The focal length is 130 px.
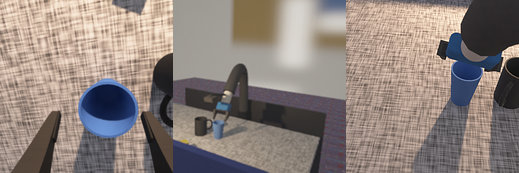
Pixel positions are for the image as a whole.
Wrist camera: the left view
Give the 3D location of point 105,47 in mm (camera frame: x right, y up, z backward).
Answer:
(33, 67, -223)

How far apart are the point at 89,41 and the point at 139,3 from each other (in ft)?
0.32

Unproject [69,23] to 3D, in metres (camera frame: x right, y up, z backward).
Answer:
(-0.030, 0.108, -0.225)

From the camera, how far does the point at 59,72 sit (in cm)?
24.6

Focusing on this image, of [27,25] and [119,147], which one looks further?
[119,147]

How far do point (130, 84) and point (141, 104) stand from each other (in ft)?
0.14

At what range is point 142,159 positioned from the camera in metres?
0.26

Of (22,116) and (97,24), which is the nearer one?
(97,24)

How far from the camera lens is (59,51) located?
0.779 feet

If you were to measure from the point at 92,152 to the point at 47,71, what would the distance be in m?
0.19

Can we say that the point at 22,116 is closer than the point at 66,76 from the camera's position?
No

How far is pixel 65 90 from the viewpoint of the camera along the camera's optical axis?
25.1 centimetres

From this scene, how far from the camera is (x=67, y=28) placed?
0.744 ft

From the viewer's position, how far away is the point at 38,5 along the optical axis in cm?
22.7

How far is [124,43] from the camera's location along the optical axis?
0.22 metres

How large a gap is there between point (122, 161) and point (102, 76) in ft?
0.59

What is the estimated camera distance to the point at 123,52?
0.722 feet

